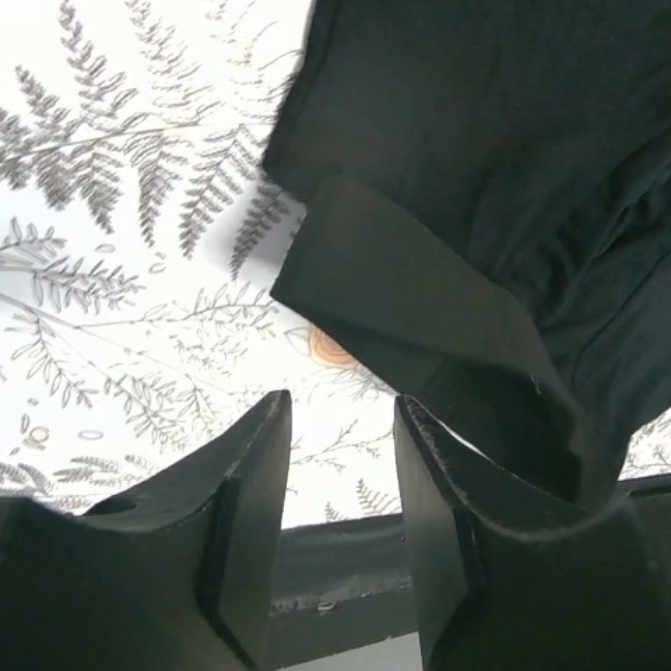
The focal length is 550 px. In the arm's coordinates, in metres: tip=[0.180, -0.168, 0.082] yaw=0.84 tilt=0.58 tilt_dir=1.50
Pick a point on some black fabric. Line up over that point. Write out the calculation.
Black fabric: at (585, 147)
Going straight down, the gripper lands at: (257, 306)
Offset right in the image ~ 0.135 m
Offset up in the image ~ 0.049 m
Image right, in the arm's axes = (cos(yaw), sin(yaw)) = (cos(0.84), sin(0.84)) = (0.667, 0.745)
Image up, in the arm's axes = (-sin(yaw), cos(yaw)) = (-0.745, 0.667)
Move = offset right * image right + offset up * image up = 0.135 * (0.667, 0.745) + 0.049 * (-0.745, 0.667) = (0.054, 0.133) m
Target = tip + move = (0.180, -0.168) + (0.054, 0.133) = (0.234, -0.035) m
Distance to move = sqrt(0.054**2 + 0.133**2) = 0.144 m
Already lined up (within 0.02 m)? 0.144 >= 0.02, so no
